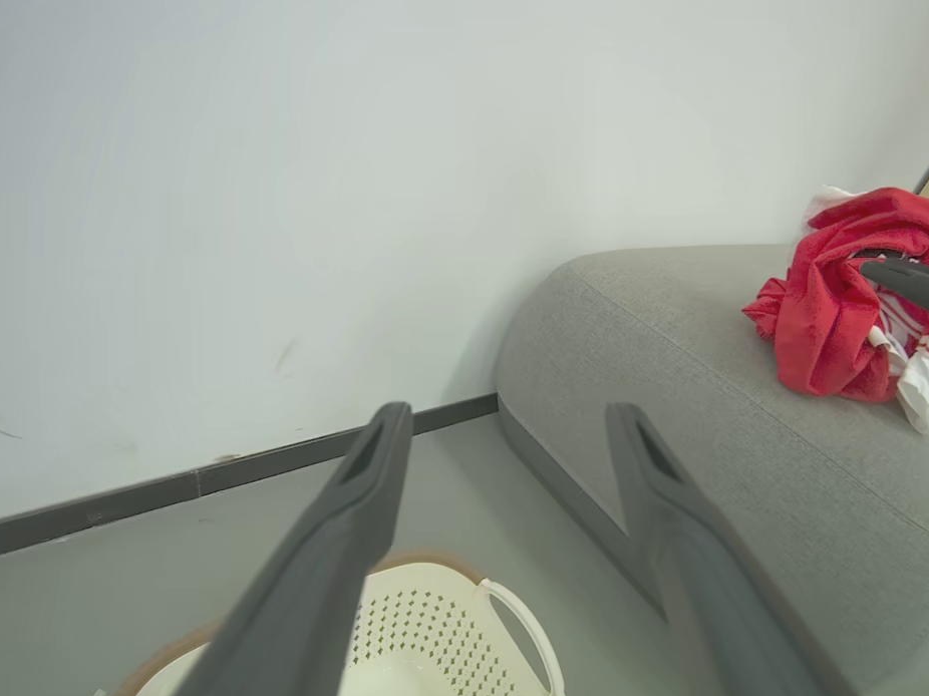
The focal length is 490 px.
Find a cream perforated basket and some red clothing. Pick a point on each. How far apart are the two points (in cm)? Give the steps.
Cream perforated basket: pixel (436, 668), depth ≈ 46.2 cm
Red clothing: pixel (816, 309), depth ≈ 42.5 cm
Gap in the image plane ≈ 47.8 cm
Depth gap = 46.2 − 42.5 = 3.7 cm
Straight-line distance = √(gap in the image plane² + depth gap²) = √(47.8² + 3.7²) = 47.9 cm
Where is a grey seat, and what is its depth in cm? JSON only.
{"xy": [869, 504], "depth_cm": 39.3}
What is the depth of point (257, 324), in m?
0.49
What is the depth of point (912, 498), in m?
0.39
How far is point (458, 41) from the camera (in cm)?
43.0
